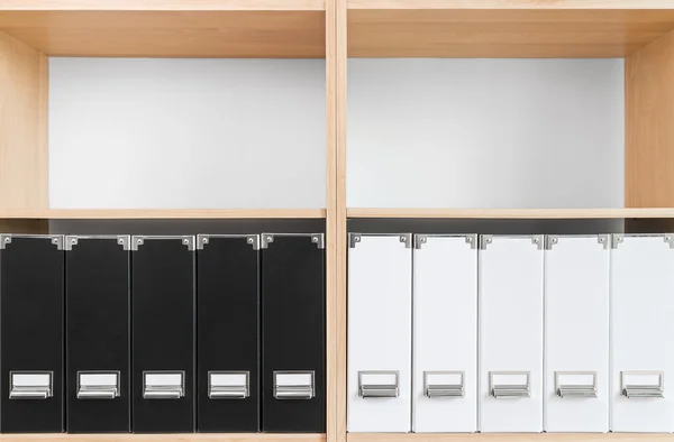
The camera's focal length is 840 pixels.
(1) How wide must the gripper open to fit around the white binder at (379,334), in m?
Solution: 0.095 metres.
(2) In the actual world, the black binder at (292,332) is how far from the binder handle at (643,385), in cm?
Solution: 55.8 centimetres.
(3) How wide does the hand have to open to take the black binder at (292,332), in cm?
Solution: 9.5 centimetres.
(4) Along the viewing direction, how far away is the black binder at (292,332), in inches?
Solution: 52.0 inches.
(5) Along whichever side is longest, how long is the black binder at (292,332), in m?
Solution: 0.310 metres.
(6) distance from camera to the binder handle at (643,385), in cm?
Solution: 132.8 centimetres.
